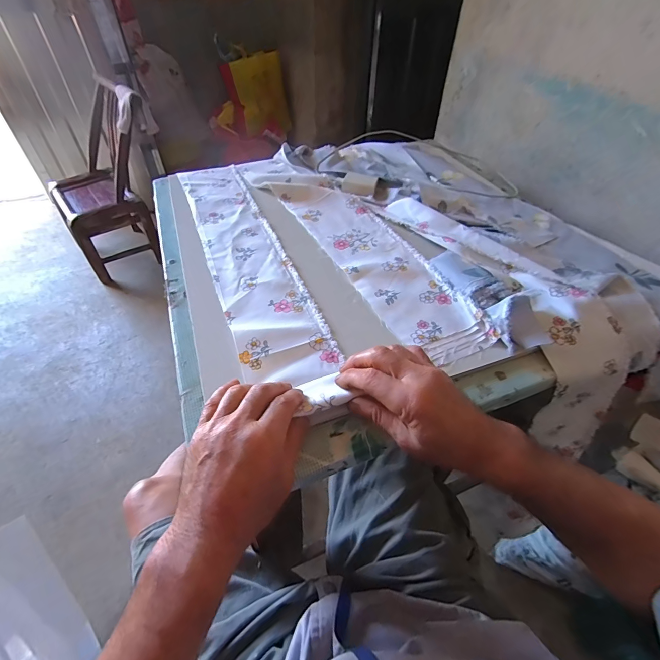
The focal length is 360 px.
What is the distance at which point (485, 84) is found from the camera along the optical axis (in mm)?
855

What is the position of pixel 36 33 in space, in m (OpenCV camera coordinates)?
(-1.080, -1.094, 1.274)

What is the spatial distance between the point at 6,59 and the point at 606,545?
2178 millimetres

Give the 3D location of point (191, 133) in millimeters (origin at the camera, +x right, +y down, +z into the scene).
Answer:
(-673, -954, 1698)

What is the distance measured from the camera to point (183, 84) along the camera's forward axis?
1.620m

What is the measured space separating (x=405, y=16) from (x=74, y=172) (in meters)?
1.716

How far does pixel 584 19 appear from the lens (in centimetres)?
65.4

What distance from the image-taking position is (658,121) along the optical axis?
0.593 m

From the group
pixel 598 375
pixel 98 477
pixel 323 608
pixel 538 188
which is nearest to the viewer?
pixel 323 608

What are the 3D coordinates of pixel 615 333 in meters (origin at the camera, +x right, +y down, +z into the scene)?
(0.341, 0.003, 0.435)

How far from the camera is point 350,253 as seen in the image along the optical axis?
1.753ft

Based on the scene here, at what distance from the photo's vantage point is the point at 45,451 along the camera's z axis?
96.7 centimetres

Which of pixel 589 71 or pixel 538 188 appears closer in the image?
pixel 589 71

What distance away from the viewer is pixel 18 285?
1.385 m

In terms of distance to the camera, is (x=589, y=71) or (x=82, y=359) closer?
(x=589, y=71)

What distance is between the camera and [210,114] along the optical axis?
68.88 inches

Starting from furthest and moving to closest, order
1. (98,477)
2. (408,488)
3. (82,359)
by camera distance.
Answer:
1. (82,359)
2. (98,477)
3. (408,488)

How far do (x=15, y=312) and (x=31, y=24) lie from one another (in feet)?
3.445

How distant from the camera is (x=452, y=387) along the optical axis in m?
0.319

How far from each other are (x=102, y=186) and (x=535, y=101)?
1521 millimetres

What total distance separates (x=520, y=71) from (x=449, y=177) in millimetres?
320

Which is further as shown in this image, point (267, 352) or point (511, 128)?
point (511, 128)

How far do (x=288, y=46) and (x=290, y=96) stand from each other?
228 mm
